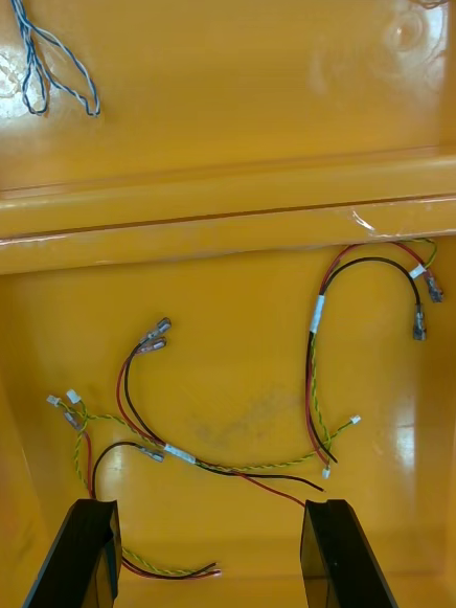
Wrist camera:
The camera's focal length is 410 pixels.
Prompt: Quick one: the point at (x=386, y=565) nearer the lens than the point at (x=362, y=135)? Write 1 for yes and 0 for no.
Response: 0

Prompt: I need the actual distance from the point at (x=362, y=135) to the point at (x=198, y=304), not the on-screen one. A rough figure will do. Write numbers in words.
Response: thirteen centimetres

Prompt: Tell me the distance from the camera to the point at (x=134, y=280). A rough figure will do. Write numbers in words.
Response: twenty-five centimetres

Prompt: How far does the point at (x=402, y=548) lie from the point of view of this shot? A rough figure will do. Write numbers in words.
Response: thirty-one centimetres

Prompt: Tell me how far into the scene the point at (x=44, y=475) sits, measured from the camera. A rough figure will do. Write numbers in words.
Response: twenty-nine centimetres

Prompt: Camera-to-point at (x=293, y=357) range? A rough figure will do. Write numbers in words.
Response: twenty-six centimetres

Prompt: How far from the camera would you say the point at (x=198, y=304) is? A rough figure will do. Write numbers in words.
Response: twenty-five centimetres

